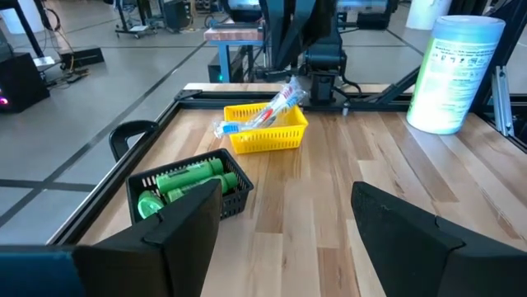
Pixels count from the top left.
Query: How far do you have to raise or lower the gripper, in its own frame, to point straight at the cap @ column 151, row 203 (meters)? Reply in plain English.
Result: The TCP, moving up or down in gripper coordinates to center on the cap @ column 151, row 203, needs to go 0.111 meters down.
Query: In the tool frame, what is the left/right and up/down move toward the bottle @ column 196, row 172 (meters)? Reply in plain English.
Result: The in-plane displacement from the gripper axis to the bottle @ column 196, row 172 amounts to 0.112 meters to the left and 0.108 meters down.
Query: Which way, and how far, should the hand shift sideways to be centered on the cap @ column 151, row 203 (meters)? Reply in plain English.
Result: The sideways correction needed to align the end effector with the cap @ column 151, row 203 is 0.147 meters to the left.
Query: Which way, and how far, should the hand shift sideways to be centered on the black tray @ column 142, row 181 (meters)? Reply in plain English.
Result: The sideways correction needed to align the end effector with the black tray @ column 142, row 181 is 0.192 meters to the left.
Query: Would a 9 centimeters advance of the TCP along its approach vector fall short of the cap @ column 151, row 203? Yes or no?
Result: Yes.
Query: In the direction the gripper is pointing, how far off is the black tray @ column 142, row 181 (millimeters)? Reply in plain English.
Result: Looking down the gripper's axis, the fingertips are behind the black tray @ column 142, row 181 by 255 millimeters.
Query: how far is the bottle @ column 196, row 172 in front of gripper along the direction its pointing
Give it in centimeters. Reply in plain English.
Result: The along-axis distance from the fingertips to the bottle @ column 196, row 172 works out to 26.0 centimeters.
